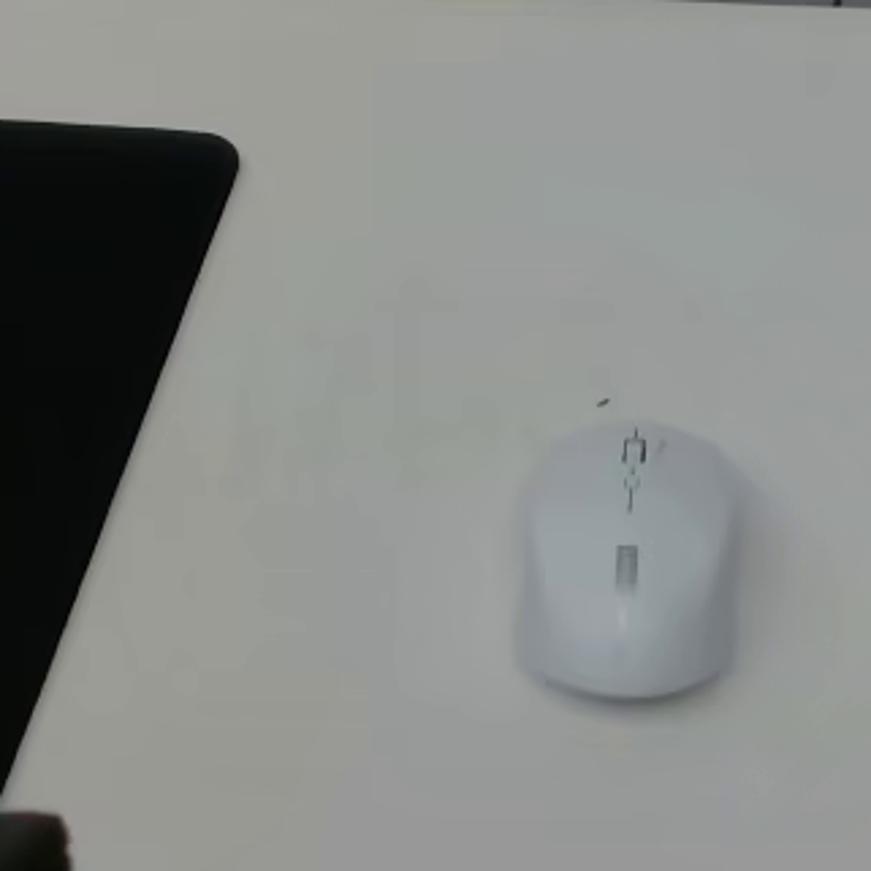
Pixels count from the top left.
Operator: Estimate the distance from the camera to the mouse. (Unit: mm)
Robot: 456 mm
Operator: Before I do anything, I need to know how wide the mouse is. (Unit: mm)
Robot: 58 mm
